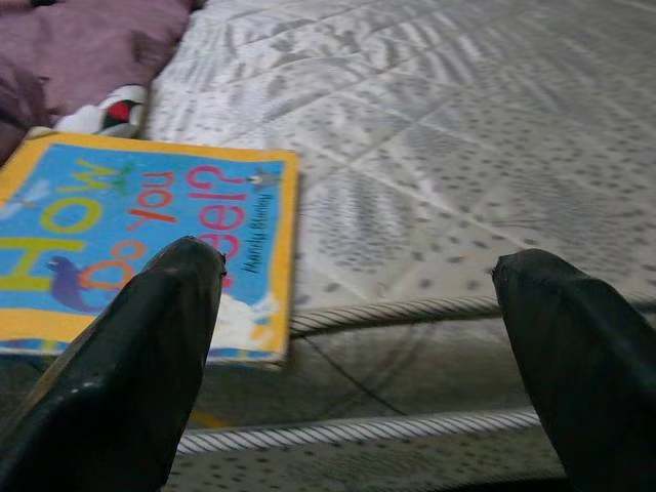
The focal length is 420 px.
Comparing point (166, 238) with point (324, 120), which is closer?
point (166, 238)

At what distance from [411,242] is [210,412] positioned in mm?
151

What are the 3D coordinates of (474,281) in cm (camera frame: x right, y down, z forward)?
(8.3, 2.2, 24.0)

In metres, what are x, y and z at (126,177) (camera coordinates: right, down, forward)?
(-0.131, -0.042, 0.269)

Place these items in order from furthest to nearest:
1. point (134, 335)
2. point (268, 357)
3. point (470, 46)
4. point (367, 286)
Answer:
1. point (470, 46)
2. point (367, 286)
3. point (268, 357)
4. point (134, 335)

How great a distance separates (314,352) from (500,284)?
0.429 feet

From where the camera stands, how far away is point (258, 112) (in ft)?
1.273

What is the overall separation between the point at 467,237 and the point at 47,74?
0.391 meters

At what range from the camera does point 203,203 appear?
0.260 metres

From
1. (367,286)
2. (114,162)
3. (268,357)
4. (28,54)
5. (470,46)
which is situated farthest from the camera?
(470,46)

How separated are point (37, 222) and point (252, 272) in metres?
0.126

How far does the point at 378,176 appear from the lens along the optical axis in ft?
1.027

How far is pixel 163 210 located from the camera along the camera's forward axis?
0.251 metres

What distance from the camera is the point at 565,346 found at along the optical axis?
0.072m

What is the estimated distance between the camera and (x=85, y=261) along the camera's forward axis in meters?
0.218

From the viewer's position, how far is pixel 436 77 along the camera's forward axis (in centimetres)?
46.0

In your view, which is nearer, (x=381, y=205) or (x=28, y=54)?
(x=381, y=205)

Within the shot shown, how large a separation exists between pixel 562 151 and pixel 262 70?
315 millimetres

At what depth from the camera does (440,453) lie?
27.8cm

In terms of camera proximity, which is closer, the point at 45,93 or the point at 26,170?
the point at 26,170

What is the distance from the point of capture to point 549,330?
77 mm

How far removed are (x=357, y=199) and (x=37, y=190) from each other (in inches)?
7.87

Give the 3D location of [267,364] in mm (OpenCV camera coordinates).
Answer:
(-29, 57, 194)
